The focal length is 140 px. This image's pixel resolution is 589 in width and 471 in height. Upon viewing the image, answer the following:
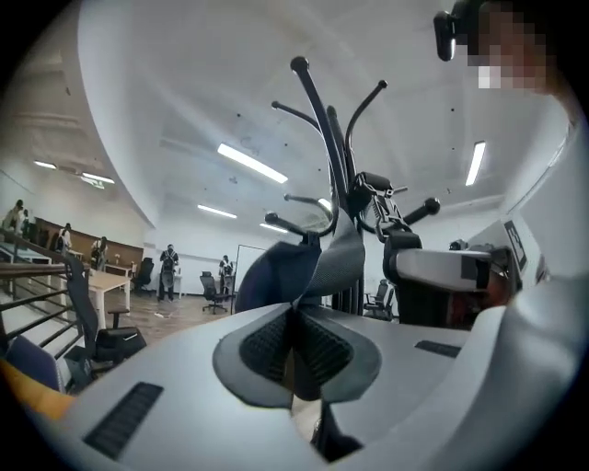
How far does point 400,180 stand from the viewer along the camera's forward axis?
10.033 ft

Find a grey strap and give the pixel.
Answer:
[336, 261]

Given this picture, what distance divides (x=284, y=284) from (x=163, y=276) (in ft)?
15.733

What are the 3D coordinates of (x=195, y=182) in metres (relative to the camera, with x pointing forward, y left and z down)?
(3.238, 2.601, -1.456)

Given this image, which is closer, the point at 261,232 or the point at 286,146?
the point at 286,146

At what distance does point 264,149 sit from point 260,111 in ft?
2.591

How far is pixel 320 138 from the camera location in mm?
2260

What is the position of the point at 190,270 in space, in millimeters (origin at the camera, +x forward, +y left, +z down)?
(4041, 3410, 1204)

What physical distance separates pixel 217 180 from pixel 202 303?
3.704 m

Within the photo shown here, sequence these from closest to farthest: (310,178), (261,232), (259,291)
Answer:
(259,291), (310,178), (261,232)

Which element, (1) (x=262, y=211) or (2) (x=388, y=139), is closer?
(2) (x=388, y=139)

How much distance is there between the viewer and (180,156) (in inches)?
91.47

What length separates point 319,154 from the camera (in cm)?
261.6

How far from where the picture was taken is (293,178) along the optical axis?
10.867 ft

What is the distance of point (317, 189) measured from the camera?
3760mm

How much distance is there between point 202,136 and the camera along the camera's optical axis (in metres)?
2.009

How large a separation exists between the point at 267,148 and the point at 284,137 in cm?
43.0

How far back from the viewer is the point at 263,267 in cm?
19.1

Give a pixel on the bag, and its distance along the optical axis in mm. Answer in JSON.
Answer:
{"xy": [268, 275], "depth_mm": 188}
